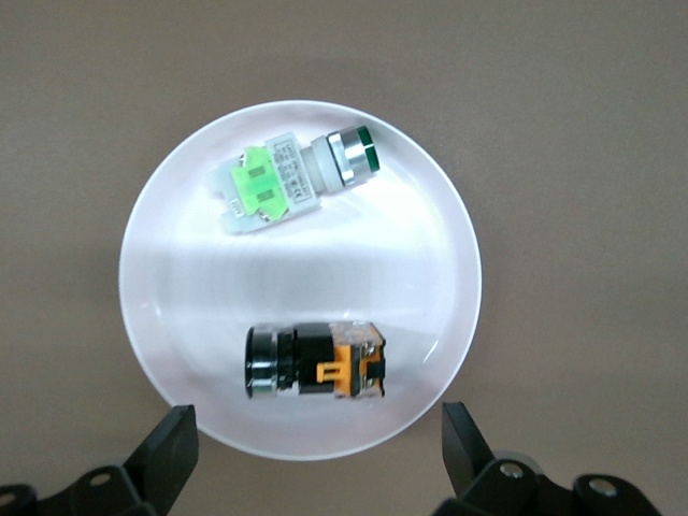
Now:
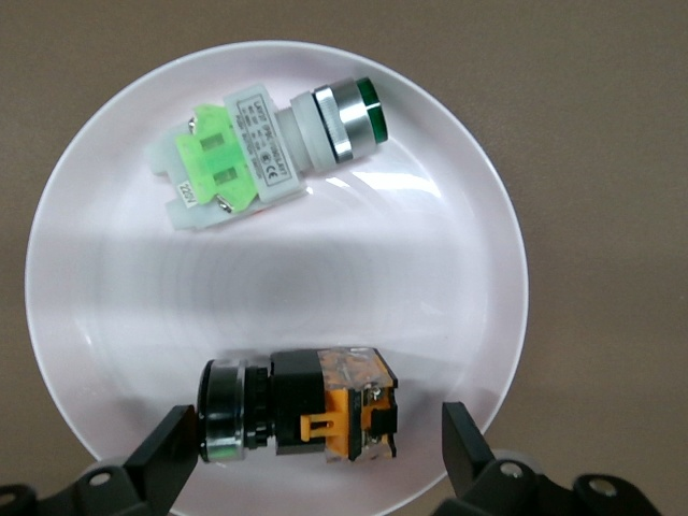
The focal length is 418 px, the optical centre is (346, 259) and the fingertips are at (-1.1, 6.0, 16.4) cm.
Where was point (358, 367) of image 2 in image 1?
[358, 333]
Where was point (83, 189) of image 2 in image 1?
[160, 204]
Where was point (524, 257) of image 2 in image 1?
[477, 255]
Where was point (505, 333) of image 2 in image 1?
[466, 311]
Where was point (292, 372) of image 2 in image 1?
[310, 335]
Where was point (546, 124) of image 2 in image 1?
[499, 156]
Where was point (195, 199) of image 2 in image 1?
[242, 211]
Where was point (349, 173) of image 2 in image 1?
[352, 192]
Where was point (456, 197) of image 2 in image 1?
[430, 210]
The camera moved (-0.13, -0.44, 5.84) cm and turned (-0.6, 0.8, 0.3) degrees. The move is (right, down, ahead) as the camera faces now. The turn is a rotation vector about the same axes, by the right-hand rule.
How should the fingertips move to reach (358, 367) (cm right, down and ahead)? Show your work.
Match in image 1: (358, 333)
Lens distortion: small
Without the rotation = (358, 333) rotated by (0.6, -0.8, -0.3) degrees = (353, 328)
Disparity in y = 328 - 367 = -39 px
Pixels from centre = 328 - 259 = 69 px
Depth = (focal length * move down - pixels from centre * move ahead) / disparity = (418 * (-0.44) - 69 * 5.84) / (-39) = (-183.92 - 402.96) / (-39) = -586.88 / (-39) = 15.0 cm
Right of the camera = (x - centre x) * depth / focal length = (358 - 346) * 15.0 / 418 = 0.4 cm
Down from the camera = (y - centre y) * depth / focal length = (367 - 259) * 15.0 / 418 = 3.9 cm
From the fingertips = (right, down, depth) - fingertips = (0.4, 3.9, 15.0) - (-1.1, 6.0, 16.4) = (1.5, -2.1, -1.4) cm
Between the fingers? no
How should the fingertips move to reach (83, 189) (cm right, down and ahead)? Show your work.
Match in image 1: (160, 204)
Lens distortion: small
Without the rotation = (160, 204) rotated by (0.6, -0.8, -0.3) degrees = (152, 200)
Disparity in x = 152 - 83 = 69 px
Pixels from centre = 152 - 346 = -194 px
Depth = (focal length * move right - pixels from centre * move ahead) / disparity = (418 * (-0.13) - (-194) * 5.84) / 69 = (-54.34 - (-1132.96)) / 69 = 1078.62 / 69 = 15.6 cm
Right of the camera = (x - centre x) * depth / focal length = (83 - 346) * 15.6 / 418 = -9.8 cm
Down from the camera = (y - centre y) * depth / focal length = (189 - 259) * 15.6 / 418 = -2.6 cm
From the fingertips = (right, down, depth) - fingertips = (-9.8, -2.6, 15.6) - (-1.1, 6.0, 16.4) = (-8.7, -8.6, -0.8) cm
Between the fingers? no
